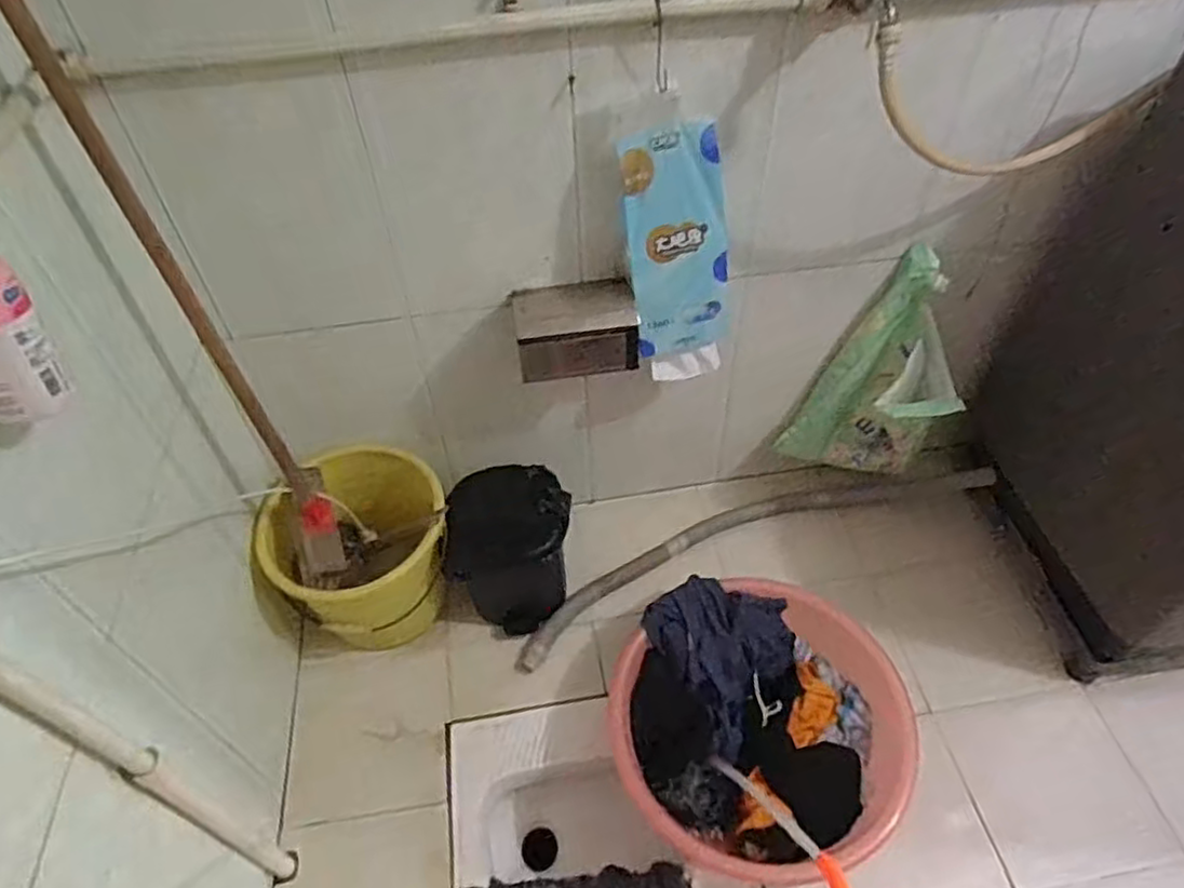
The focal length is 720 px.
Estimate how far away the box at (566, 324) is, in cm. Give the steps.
Edges: (515, 337), (638, 322)
Actual size ≈ 22.2 cm
Size in the image = √((638 - 515)² + (337 - 322)²) = 124 px
Depth = focal length · actual size / size in the image = 720 · 22.2 / 124 = 128.9 cm
